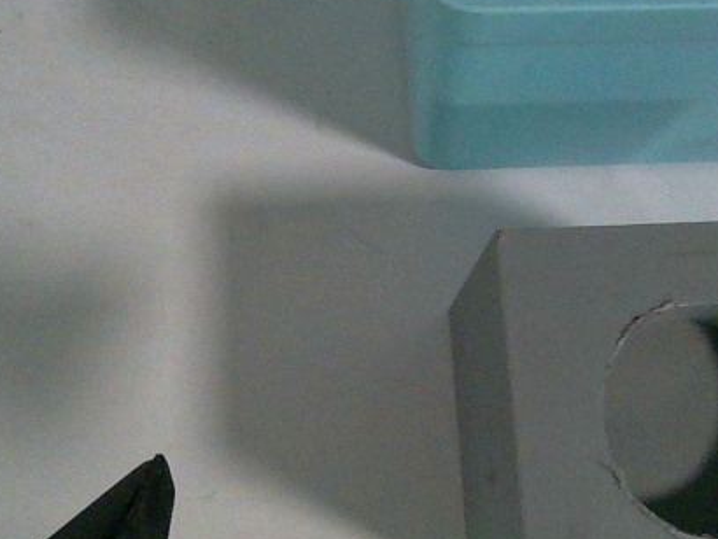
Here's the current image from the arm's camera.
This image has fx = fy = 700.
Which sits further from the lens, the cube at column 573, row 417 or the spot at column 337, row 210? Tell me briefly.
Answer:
Looks like the spot at column 337, row 210.
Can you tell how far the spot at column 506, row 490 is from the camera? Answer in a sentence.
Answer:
The depth is 6.0in.
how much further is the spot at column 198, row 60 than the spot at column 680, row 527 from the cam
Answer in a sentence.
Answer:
The spot at column 198, row 60 is farther by 4.6in.
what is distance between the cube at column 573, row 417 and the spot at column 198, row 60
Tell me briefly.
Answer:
Close to 7.6in.
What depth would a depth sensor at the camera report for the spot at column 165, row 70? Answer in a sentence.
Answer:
It's roughly 10.4in from the lens.
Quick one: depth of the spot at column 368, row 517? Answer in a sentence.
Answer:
That's 8.6in.
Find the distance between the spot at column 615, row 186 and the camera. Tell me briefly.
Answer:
Roughly 9.9in.
